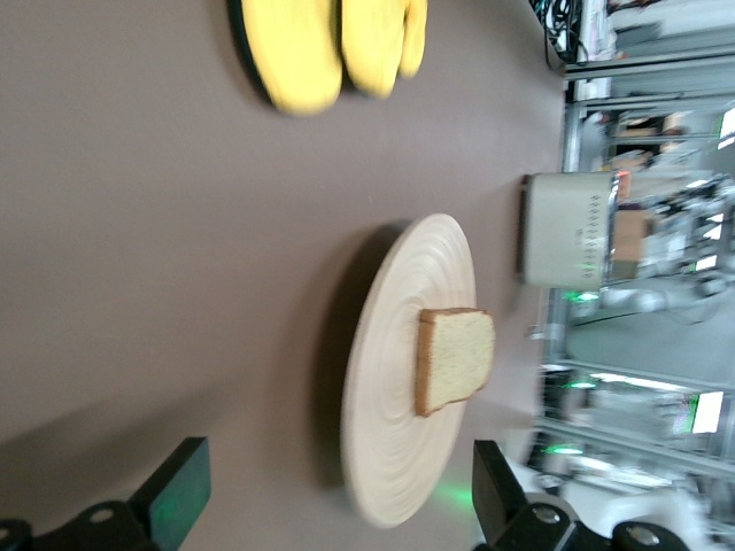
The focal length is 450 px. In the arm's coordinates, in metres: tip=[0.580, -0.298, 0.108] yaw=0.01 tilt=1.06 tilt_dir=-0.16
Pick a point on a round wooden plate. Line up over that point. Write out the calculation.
Round wooden plate: pixel (396, 450)
Going straight down, the gripper lands at: (153, 383)
Error right in the image ≈ 0.227 m
Error up in the image ≈ -0.169 m
Image right, in the arm's axes = (cos(yaw), sin(yaw)) = (cos(0.01), sin(0.01)) = (1.000, 0.010)
Image up, in the arm's axes = (-sin(yaw), cos(yaw)) = (-0.010, 1.000)
Move = error right × image right + error up × image up = 0.227 × (1.000, 0.010) + (-0.169) × (-0.010, 1.000) = (0.229, -0.167) m
Target = tip + move = (0.580, -0.298) + (0.229, -0.167) = (0.809, -0.465) m
Distance to move = √(0.229² + (-0.167)²) = 0.283 m
Already lined up (within 0.02 m)? 0.283 ≥ 0.02, so no
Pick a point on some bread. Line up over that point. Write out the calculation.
Bread: pixel (455, 335)
Going straight down, the gripper lands at: (153, 383)
Error right in the image ≈ 0.313 m
Error up in the image ≈ -0.073 m (measured in the arm's xy plane; from this camera angle, the point appears above the landing spot)
Image right, in the arm's axes = (cos(yaw), sin(yaw)) = (cos(0.01), sin(0.01)) = (1.000, 0.010)
Image up, in the arm's axes = (-sin(yaw), cos(yaw)) = (-0.010, 1.000)
Move = error right × image right + error up × image up = 0.313 × (1.000, 0.010) + (-0.073) × (-0.010, 1.000) = (0.314, -0.070) m
Target = tip + move = (0.580, -0.298) + (0.314, -0.070) = (0.894, -0.368) m
Distance to move = √(0.314² + (-0.070)²) = 0.322 m
Already lined up (within 0.02 m)? 0.322 ≥ 0.02, so no
